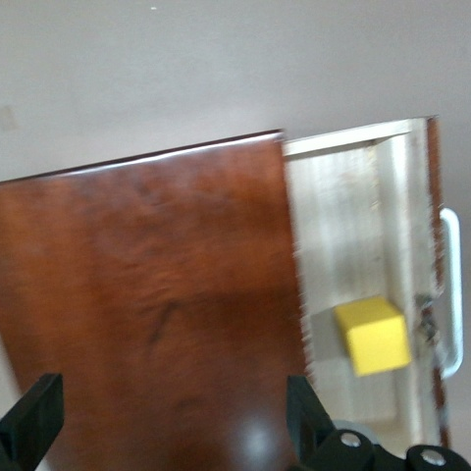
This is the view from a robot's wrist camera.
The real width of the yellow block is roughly 5 cm.
